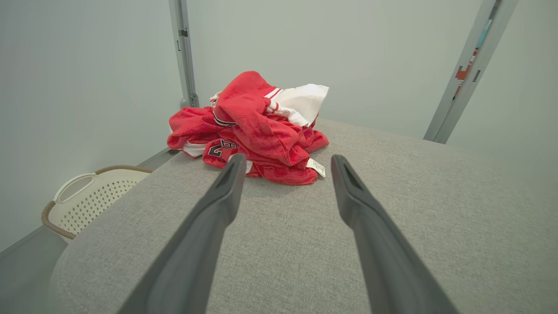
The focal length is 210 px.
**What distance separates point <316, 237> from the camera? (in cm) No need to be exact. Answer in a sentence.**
In this image, the depth of point <316, 237> is roughly 23 centimetres.

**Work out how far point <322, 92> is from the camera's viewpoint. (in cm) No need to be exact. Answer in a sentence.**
The range from the camera to point <322, 92> is 30 centimetres.

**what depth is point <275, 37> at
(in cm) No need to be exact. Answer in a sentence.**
From where the picture was taken, point <275, 37> is about 75 centimetres away.

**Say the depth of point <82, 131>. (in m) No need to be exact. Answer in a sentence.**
Point <82, 131> appears at a camera distance of 0.55 metres.

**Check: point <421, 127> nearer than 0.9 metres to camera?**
yes

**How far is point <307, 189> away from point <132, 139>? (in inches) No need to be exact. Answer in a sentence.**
Going straight from point <307, 189> to point <132, 139> covers 27 inches.

